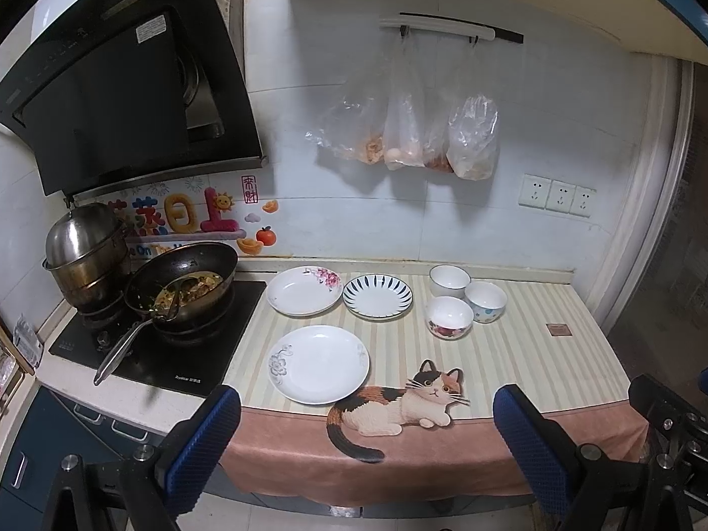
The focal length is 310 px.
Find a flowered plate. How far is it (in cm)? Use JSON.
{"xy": [305, 291], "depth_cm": 82.9}
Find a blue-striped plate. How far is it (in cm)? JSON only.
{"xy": [378, 296], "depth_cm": 81.5}
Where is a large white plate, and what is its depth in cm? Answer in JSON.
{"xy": [319, 363], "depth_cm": 63.2}
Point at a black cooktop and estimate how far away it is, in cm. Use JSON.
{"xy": [163, 352], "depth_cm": 62.2}
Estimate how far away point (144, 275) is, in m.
0.665
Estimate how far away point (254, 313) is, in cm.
75.2
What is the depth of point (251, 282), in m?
0.855
